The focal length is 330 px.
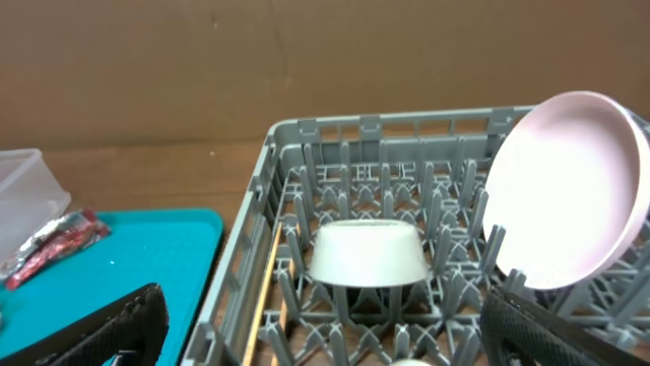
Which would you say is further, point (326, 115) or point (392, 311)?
point (326, 115)

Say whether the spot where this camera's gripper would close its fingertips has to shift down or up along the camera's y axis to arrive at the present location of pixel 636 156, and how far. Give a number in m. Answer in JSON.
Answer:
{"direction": "up", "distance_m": 0.054}

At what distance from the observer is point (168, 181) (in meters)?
0.599

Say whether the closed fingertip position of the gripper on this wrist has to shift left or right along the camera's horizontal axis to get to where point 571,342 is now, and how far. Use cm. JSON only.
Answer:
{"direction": "right", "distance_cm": 4.8}

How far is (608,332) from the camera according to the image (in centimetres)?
29.3

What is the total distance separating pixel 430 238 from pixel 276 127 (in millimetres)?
267

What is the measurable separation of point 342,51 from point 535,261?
0.410 m

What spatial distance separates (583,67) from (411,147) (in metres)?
0.319

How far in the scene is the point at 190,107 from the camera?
2.099 feet

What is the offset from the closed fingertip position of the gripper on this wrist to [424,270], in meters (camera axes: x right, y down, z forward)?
(0.090, 0.044, 0.197)

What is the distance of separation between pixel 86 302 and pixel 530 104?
74.3cm

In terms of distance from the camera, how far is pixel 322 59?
0.558 m

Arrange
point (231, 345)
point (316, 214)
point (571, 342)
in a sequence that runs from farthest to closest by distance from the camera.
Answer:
1. point (316, 214)
2. point (231, 345)
3. point (571, 342)

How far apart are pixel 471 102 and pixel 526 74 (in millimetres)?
92

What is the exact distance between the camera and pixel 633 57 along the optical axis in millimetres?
514

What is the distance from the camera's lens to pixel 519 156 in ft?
1.225

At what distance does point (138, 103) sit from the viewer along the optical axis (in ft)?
2.113

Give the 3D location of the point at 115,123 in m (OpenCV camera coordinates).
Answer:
(-0.431, -0.122, 0.682)

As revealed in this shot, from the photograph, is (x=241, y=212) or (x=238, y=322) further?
(x=241, y=212)

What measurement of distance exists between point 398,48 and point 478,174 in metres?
0.238

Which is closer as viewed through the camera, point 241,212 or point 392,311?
point 392,311

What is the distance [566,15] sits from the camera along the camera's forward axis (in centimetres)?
48.6

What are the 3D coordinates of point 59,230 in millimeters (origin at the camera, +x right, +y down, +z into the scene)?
(-368, 68, 457)

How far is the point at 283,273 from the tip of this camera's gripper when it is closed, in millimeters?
218

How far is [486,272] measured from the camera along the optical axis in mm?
355

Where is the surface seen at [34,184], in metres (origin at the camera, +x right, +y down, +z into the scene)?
(-0.447, 0.004, 0.507)

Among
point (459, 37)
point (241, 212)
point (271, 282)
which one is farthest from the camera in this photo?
point (459, 37)
